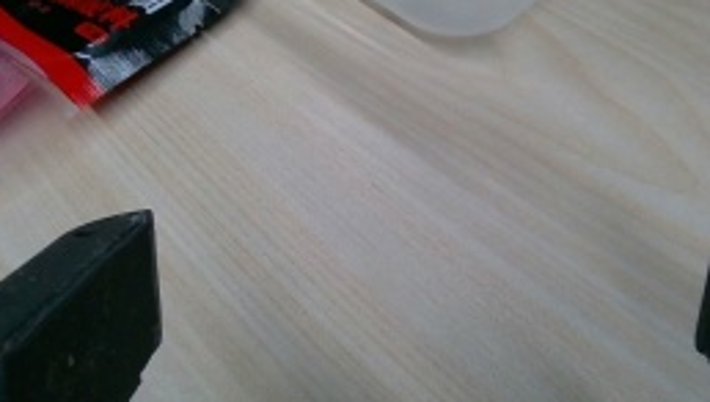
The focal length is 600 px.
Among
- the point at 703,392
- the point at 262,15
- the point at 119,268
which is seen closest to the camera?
the point at 119,268

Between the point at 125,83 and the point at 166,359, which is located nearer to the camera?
the point at 166,359

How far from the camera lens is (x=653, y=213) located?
14.2cm

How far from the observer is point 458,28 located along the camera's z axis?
0.546 ft

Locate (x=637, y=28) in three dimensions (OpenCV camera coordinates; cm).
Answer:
(8.4, -5.1, 17.4)

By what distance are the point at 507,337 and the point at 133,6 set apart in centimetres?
14.2

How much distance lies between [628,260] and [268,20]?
0.124 metres

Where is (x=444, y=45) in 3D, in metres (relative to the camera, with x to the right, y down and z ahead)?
(0.027, -0.046, 0.175)

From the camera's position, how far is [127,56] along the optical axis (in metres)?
0.171

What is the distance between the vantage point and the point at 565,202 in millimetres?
145

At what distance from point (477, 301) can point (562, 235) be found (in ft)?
0.089

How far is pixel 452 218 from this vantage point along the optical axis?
14.5cm

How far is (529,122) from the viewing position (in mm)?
159

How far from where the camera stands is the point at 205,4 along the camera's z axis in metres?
0.183

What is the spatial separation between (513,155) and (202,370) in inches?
3.58

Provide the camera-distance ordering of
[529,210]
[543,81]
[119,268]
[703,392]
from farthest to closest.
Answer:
[543,81]
[529,210]
[703,392]
[119,268]

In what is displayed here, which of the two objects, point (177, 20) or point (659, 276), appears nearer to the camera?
point (659, 276)

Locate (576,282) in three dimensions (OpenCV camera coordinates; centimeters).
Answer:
(5.0, 1.8, 13.4)

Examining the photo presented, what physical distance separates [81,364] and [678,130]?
0.148m

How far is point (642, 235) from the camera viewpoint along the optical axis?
13.9 centimetres

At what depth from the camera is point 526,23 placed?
0.178 meters

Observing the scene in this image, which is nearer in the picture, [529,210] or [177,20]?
[529,210]

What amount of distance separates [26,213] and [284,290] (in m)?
0.072
